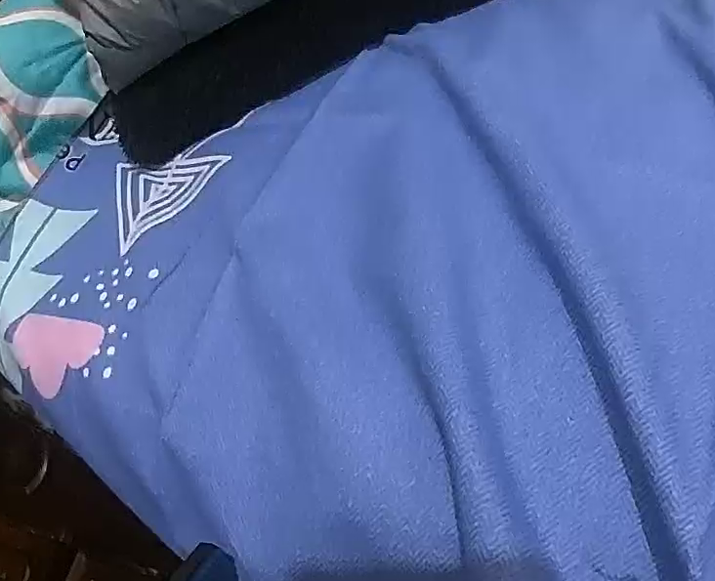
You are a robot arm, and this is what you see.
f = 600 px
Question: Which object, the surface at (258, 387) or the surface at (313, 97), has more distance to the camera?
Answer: surface at (313, 97)

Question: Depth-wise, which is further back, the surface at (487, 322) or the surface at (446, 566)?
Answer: surface at (487, 322)

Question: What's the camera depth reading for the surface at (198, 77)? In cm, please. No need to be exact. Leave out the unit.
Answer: 35

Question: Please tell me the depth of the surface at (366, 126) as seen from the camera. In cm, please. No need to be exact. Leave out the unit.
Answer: 32

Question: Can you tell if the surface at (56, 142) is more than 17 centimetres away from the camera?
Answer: yep

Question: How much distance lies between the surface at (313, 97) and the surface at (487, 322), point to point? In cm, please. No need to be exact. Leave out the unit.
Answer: 21

